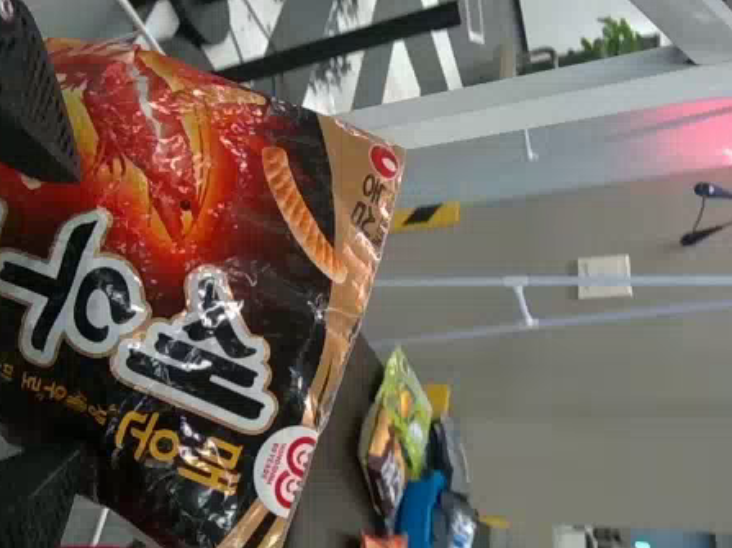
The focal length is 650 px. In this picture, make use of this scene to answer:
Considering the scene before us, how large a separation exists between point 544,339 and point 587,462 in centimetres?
33.0

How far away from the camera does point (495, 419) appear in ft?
4.84

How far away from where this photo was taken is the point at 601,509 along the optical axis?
5.711ft

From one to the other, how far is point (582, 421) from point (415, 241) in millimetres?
734

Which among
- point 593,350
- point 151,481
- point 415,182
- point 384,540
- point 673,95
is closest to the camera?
point 151,481

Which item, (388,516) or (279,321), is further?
(388,516)

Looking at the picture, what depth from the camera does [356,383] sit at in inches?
46.31

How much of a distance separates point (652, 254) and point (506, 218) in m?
0.40

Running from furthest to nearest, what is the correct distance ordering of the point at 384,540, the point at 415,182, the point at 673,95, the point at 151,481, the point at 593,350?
the point at 415,182 → the point at 593,350 → the point at 384,540 → the point at 673,95 → the point at 151,481

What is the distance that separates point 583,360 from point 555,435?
191mm

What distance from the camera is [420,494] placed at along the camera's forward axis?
4.069 ft

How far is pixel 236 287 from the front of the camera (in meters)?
0.19

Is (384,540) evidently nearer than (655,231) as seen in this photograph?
Yes

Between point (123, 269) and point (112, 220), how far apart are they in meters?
0.02

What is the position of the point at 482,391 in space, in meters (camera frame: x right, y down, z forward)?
(0.269, 0.276, 1.511)

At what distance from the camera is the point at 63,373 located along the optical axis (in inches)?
6.81

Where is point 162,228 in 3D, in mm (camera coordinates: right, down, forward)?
(-61, -14, 191)

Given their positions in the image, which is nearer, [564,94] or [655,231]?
[564,94]

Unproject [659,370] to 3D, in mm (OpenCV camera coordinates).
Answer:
(606, 202, 1365)

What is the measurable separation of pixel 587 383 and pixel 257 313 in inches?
52.85

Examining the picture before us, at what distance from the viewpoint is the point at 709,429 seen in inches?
53.50

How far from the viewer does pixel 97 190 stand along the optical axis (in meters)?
0.19

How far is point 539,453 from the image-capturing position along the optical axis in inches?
61.68
